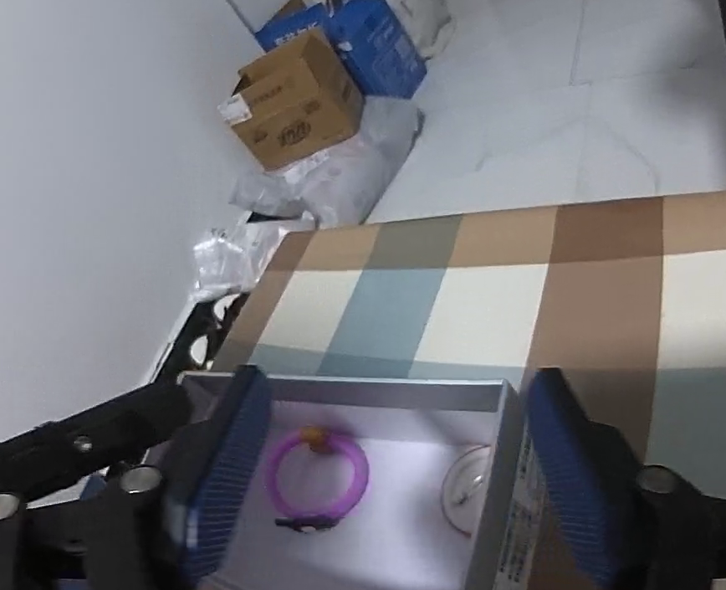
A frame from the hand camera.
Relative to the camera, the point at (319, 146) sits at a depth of 113.1 cm.
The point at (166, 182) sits 108.1 cm from the camera.
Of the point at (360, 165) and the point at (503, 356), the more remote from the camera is the point at (360, 165).
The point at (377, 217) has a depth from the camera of 109.7 cm.
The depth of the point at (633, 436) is 18.3 cm.
